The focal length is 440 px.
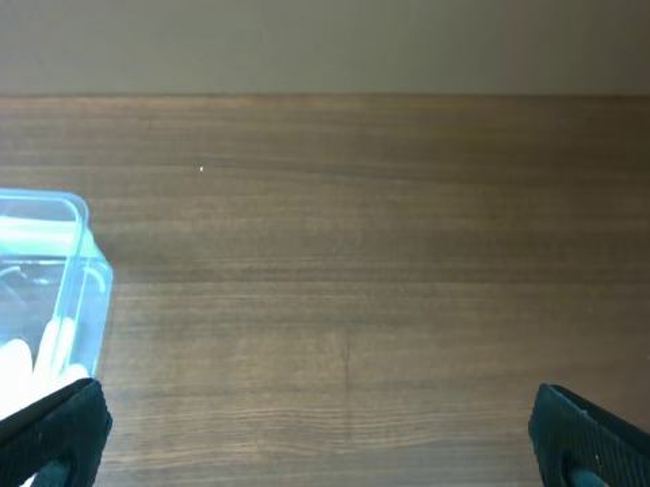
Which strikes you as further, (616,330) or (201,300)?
(616,330)

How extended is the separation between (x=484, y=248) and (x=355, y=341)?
0.17m

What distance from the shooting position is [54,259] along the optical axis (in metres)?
0.39

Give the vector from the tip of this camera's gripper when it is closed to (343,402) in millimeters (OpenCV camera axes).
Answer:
(17, 98, 272)

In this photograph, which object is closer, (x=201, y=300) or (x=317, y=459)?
(x=317, y=459)

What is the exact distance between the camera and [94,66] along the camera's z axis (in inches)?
18.07

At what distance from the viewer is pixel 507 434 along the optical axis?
369mm

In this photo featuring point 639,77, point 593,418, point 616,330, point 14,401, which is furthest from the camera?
point 639,77

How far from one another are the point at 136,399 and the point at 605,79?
2.095 feet

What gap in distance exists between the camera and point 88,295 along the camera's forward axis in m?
0.35

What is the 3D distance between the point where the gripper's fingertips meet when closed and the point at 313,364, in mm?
293

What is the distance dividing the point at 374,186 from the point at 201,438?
295 millimetres

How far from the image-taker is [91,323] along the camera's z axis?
1.162ft

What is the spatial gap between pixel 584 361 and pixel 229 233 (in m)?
0.35

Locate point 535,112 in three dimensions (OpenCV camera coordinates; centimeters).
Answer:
(26.5, -16.5, 55.4)

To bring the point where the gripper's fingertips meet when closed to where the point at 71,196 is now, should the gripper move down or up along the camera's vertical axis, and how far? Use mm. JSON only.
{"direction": "up", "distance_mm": 69}

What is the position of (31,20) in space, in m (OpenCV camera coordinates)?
(-0.276, -0.210, 0.405)

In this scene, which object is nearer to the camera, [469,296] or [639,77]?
[469,296]

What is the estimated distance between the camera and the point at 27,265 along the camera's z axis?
1.278 ft

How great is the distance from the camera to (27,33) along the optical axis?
0.42 m

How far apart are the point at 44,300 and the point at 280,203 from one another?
0.765 feet

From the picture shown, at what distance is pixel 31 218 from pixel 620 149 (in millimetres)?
633

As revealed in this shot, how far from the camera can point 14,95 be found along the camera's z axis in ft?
1.58

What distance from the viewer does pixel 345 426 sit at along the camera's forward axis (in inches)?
14.11

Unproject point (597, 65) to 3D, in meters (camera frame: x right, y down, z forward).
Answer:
(0.329, -0.215, 0.529)

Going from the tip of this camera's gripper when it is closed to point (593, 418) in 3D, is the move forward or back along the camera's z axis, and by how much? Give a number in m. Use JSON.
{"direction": "back", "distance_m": 0.019}

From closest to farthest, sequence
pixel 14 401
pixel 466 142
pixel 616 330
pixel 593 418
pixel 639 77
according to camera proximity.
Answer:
pixel 593 418 → pixel 14 401 → pixel 616 330 → pixel 466 142 → pixel 639 77
